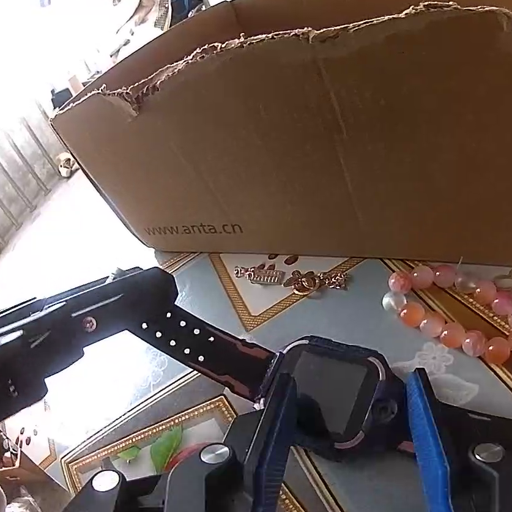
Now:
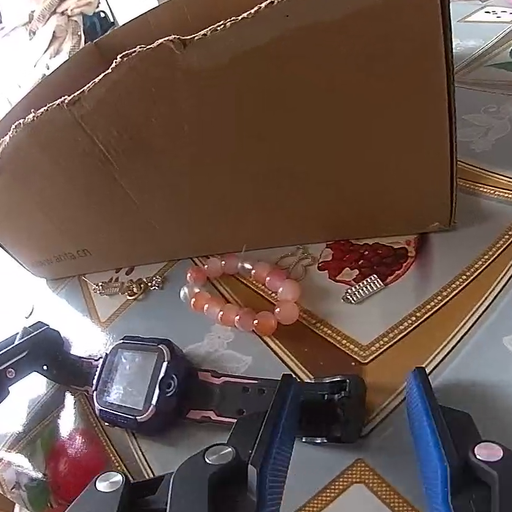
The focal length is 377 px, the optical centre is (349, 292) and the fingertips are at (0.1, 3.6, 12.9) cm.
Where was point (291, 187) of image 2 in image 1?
out of view
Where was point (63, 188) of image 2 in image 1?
[248, 145]
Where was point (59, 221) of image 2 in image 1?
[216, 185]
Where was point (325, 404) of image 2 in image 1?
out of view
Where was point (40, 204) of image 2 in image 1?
[196, 159]
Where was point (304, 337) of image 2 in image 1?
out of view
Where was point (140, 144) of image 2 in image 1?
[394, 116]
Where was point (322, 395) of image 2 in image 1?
out of view
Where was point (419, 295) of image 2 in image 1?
out of view
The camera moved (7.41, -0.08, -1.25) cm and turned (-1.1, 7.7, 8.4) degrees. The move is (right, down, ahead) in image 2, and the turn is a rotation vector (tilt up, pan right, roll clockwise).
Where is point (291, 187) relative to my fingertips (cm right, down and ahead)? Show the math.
In image 1: out of view, so can't triangulate
Depth ≈ 14.5 cm
Right of the camera ≈ -2.3 cm
Down from the camera ≈ -4.2 cm
From the fingertips = (right, down, depth) - fingertips = (-2.3, -4.2, 14.5) - (0.1, 3.6, 12.9) = (-2.4, -7.8, 1.6) cm
Would closing now pinch that exact spot? no
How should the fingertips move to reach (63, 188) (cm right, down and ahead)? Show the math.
In image 1: (248, 145)
Lens distortion: too large to triangulate
Depth ≈ 14.0 cm
Right of the camera ≈ -14.0 cm
Down from the camera ≈ -5.1 cm
From the fingertips = (right, down, depth) - fingertips = (-14.0, -5.1, 14.0) - (0.1, 3.6, 12.9) = (-14.1, -8.7, 1.1) cm
Would closing now pinch that exact spot? no
